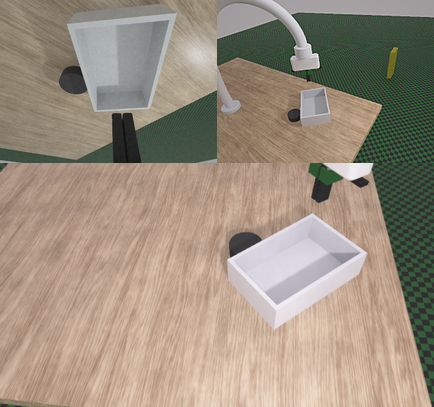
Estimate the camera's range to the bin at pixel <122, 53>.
Approximately 21.8 cm
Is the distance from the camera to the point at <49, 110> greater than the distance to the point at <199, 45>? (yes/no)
Yes
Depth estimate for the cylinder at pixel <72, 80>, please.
Approximately 23.5 cm
